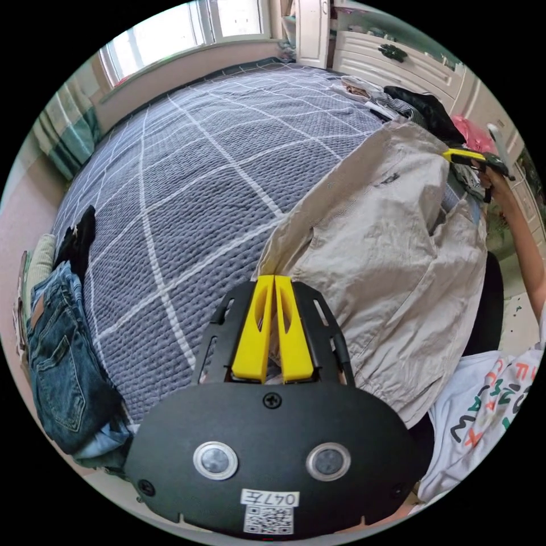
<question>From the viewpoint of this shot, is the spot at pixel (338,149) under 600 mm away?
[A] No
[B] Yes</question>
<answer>[B] Yes</answer>
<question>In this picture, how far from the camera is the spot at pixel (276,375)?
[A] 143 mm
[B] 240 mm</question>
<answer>[A] 143 mm</answer>
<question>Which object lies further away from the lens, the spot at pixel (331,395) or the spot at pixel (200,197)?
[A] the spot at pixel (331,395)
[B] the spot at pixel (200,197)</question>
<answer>[B] the spot at pixel (200,197)</answer>
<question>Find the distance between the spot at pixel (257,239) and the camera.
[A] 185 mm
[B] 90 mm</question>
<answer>[A] 185 mm</answer>
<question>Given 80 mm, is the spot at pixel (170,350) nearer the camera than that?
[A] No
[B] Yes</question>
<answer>[A] No</answer>
